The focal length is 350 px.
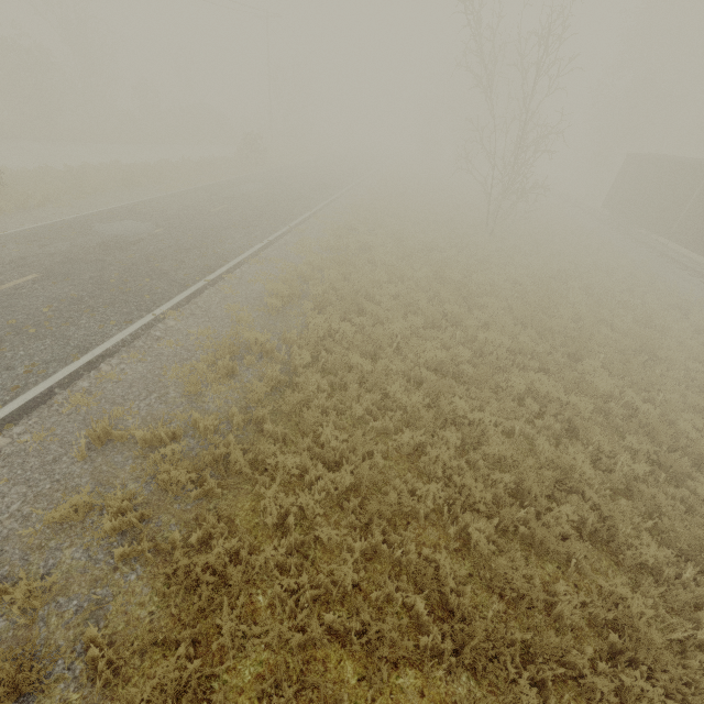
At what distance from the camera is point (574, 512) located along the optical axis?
5.98 meters

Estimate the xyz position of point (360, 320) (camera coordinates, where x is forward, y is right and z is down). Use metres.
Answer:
(10.43, 0.24, -0.93)

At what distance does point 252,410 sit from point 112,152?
33.0m

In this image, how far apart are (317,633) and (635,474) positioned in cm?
638

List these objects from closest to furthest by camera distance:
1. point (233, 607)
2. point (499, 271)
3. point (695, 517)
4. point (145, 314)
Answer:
point (233, 607) → point (695, 517) → point (145, 314) → point (499, 271)

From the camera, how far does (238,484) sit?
5.68m

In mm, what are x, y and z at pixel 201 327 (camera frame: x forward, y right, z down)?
(8945, -3816, -629)

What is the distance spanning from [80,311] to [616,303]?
60.8ft

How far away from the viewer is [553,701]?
3768mm

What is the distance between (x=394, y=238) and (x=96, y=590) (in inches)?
643

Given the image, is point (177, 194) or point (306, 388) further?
point (177, 194)

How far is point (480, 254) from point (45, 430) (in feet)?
54.9

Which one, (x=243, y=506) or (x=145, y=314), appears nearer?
(x=243, y=506)

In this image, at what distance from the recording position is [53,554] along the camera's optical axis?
14.3 feet

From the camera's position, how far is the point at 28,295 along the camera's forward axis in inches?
336

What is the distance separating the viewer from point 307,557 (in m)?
4.94

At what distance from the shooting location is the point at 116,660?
356cm

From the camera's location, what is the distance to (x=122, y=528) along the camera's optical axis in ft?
15.4

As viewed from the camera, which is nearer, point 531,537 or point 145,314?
point 531,537

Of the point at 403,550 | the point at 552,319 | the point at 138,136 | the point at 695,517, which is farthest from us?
the point at 138,136

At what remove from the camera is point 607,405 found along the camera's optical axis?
28.1ft
